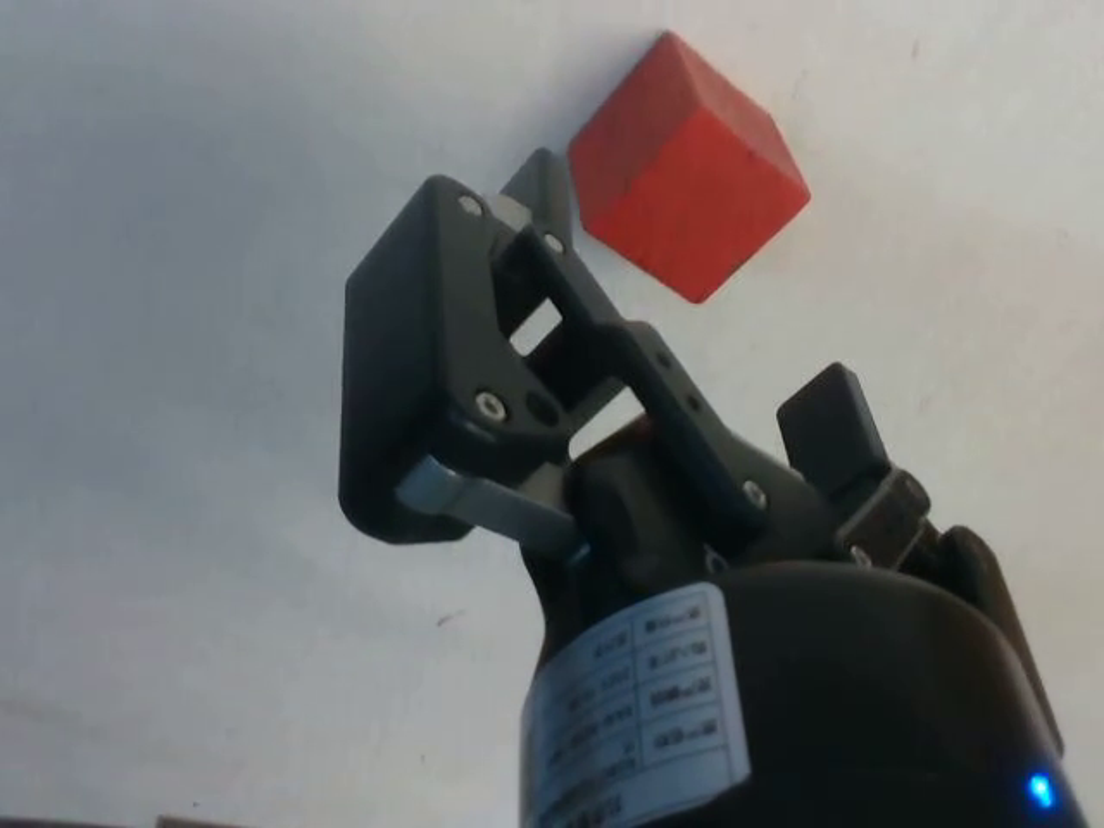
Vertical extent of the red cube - 5.7cm
